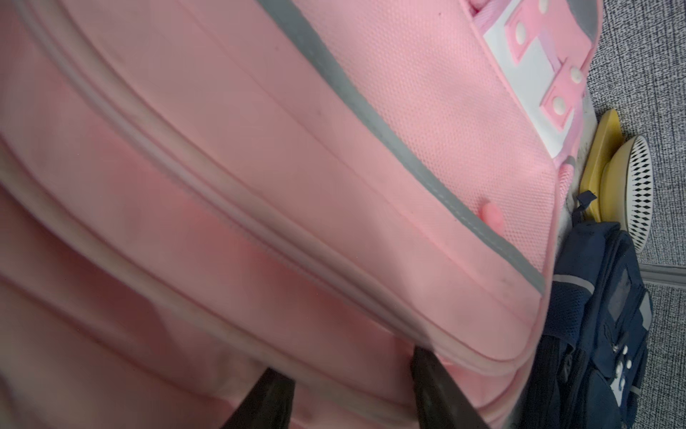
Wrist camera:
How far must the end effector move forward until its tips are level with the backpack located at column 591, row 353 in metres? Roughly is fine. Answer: 0.14 m
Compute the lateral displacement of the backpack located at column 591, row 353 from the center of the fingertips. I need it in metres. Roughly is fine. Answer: 0.32 m to the right
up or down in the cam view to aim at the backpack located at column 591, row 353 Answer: down
